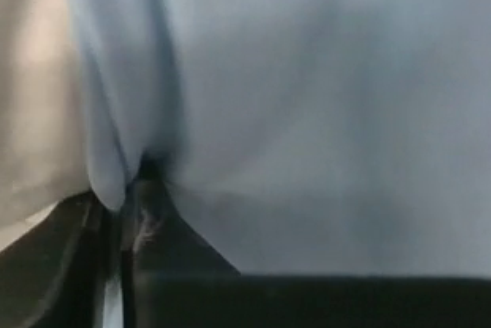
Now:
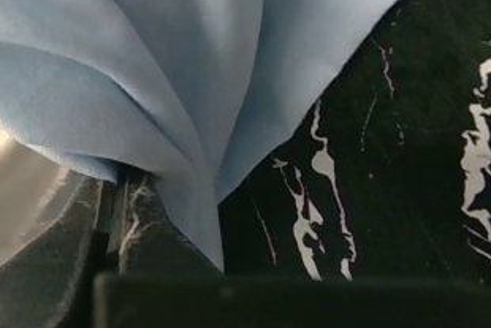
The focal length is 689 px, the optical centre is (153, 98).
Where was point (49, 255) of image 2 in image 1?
on the gripper
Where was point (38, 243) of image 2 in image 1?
on the gripper
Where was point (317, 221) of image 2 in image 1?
out of view
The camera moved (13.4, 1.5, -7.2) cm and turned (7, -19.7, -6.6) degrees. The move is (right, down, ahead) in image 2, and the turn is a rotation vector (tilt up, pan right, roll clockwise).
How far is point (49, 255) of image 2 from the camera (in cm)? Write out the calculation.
Match in image 1: it moves with the camera, so can't triangulate
Depth ≈ 9.2 cm
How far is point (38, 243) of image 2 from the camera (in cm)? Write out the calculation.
Match in image 1: it moves with the camera, so can't triangulate
Depth ≈ 9.8 cm
